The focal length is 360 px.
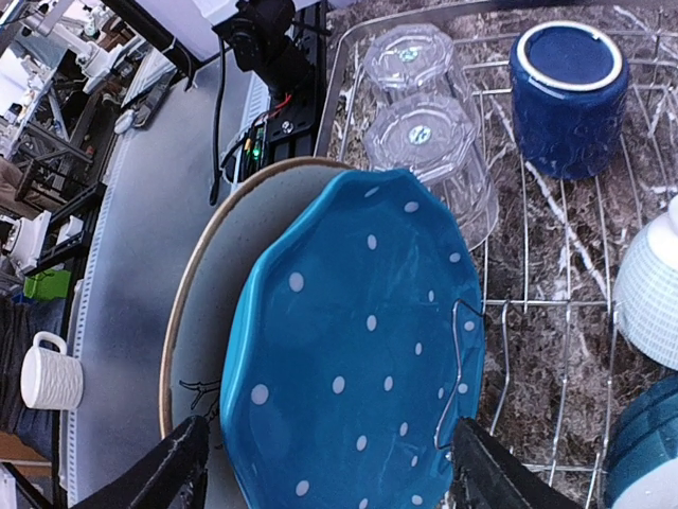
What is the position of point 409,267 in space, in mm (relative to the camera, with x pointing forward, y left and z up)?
(169, -38, -6)

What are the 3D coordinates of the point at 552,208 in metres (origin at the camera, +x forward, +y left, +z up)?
(0.251, -0.179, 0.037)

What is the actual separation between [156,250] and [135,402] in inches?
8.20

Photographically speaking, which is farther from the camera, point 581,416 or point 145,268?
point 145,268

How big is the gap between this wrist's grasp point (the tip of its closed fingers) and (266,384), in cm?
2.7

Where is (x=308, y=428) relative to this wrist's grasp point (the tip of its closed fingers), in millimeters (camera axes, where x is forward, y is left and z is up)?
(26, 8, -10)

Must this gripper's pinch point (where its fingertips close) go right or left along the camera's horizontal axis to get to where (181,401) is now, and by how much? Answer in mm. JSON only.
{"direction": "left", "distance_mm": 48}

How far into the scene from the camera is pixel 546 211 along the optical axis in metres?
0.253

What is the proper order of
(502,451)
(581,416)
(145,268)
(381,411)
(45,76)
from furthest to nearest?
(45,76) → (145,268) → (581,416) → (381,411) → (502,451)

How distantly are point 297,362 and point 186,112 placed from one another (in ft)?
1.914

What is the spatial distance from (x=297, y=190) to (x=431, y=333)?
0.101 m

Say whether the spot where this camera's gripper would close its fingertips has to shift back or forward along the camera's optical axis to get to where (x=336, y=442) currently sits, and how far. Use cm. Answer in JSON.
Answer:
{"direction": "forward", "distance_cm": 3.6}

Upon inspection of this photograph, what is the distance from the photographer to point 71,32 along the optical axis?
80.1cm

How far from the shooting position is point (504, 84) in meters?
0.307

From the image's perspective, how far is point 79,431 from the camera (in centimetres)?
44.1

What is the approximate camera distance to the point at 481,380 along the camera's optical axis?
0.219 m

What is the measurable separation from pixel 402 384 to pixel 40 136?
3.694m

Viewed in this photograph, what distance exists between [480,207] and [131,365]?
0.448 metres

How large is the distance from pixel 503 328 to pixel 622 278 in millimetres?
103

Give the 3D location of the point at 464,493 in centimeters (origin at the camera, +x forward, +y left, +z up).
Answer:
(8.0, -3.7, -6.5)

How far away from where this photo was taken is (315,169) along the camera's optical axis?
15.4cm

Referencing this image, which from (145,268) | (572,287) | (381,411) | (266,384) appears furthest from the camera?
(145,268)

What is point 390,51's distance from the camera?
22.9cm

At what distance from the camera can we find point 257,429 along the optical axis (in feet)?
0.341

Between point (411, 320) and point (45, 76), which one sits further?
point (45, 76)

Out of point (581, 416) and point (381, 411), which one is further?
point (581, 416)

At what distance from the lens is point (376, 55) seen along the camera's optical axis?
0.233m
